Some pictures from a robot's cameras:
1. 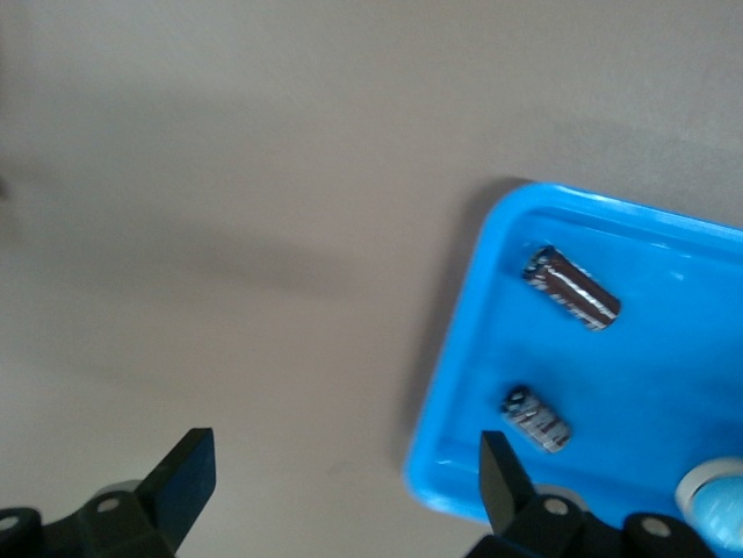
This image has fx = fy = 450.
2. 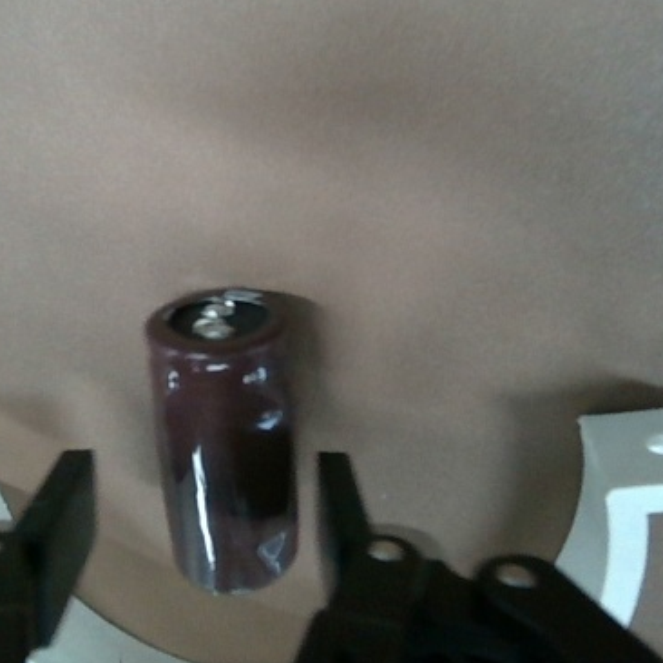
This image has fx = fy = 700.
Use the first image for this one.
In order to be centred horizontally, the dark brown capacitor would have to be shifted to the left.
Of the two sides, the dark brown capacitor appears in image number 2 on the left.
